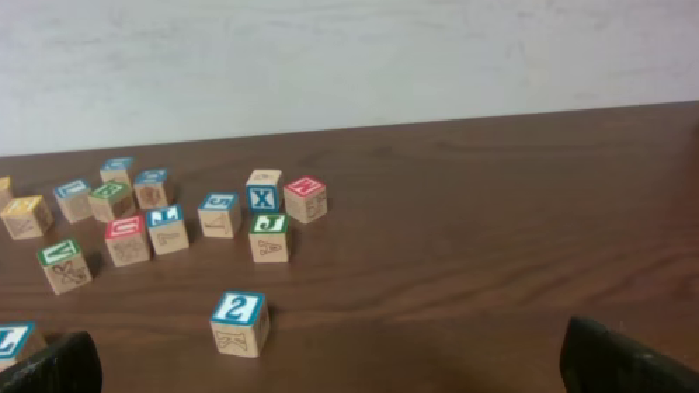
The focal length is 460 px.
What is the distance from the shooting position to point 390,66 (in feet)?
1.94

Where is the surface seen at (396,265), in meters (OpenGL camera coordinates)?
(0.037, -0.056, -0.373)

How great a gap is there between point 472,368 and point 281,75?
16.81 inches

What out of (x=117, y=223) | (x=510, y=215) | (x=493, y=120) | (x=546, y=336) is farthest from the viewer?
(x=493, y=120)

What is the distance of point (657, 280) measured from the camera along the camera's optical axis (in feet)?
1.15

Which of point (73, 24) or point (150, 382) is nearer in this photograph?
point (150, 382)

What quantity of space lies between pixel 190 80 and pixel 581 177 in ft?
1.54

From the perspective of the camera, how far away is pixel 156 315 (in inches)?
13.03

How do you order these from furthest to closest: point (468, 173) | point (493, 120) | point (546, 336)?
point (493, 120)
point (468, 173)
point (546, 336)

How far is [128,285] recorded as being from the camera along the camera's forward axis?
361mm

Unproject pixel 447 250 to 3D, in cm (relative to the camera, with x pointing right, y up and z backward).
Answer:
(8.1, -4.5, -38.7)

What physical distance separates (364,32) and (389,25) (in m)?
0.03

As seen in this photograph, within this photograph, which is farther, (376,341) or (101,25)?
(101,25)

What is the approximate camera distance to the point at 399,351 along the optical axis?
0.980ft

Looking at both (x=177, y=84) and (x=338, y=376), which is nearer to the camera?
(x=338, y=376)

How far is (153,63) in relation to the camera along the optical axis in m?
0.56

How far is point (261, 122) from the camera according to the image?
610mm

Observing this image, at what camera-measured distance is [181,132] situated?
0.60 metres

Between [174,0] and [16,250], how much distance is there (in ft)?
1.06

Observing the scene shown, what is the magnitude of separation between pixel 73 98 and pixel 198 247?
325mm

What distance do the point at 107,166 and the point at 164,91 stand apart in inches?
5.54

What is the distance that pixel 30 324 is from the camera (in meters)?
0.28

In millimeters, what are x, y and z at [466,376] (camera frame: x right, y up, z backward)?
(71, -110, -281)
